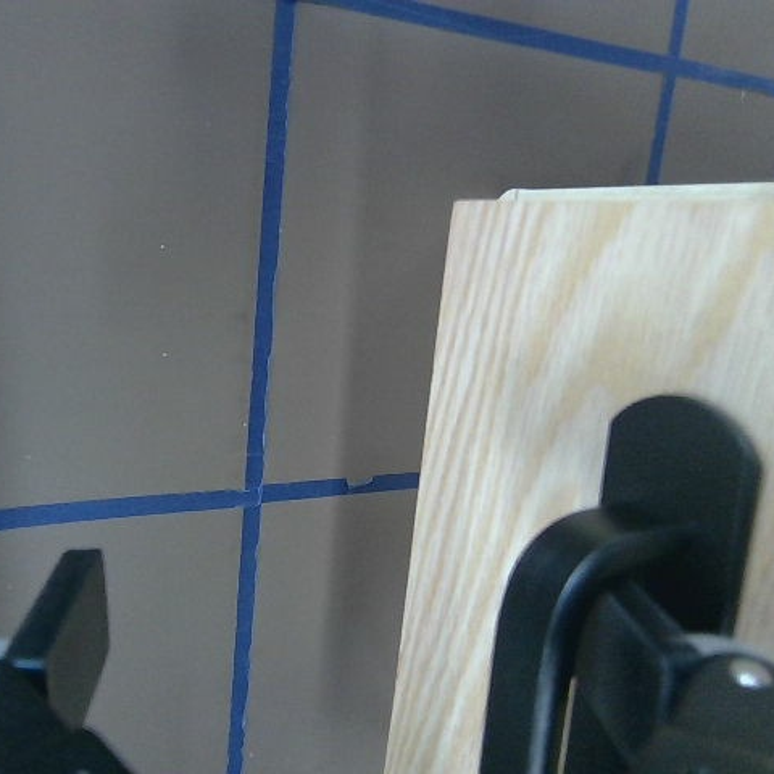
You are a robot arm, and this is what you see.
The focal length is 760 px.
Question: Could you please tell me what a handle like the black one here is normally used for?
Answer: Gripping to pull or open something.

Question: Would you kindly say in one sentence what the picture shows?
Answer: The picture shows a close view of a gripper by a black handle on a pale wooden panel, in front of a greyish surface with blue tape lines.

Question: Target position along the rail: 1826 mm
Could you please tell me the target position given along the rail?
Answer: The target position along the rail is 1826 mm.

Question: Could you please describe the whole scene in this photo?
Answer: A light wooden panel with a black handle attached stands on the right, with dark gripper parts at the bottom edges of the view. Behind it is a plain greyish-brown surface marked with a grid of blue tape lines.

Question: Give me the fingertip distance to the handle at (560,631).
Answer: Approximately 0.047 m.

